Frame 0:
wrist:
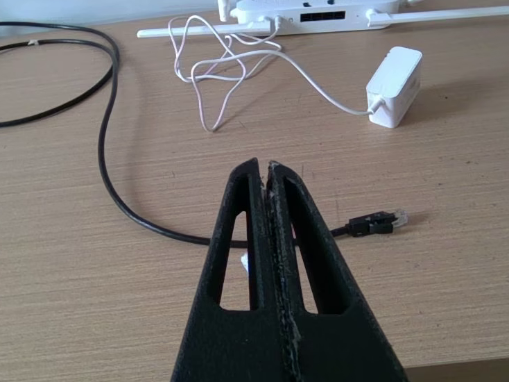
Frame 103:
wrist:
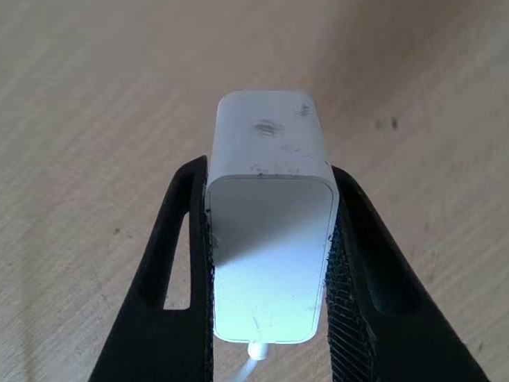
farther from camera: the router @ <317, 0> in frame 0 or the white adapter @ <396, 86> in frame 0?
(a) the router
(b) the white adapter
(a) the router
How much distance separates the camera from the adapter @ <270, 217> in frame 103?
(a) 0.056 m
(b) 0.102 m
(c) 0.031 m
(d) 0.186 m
(b) 0.102 m
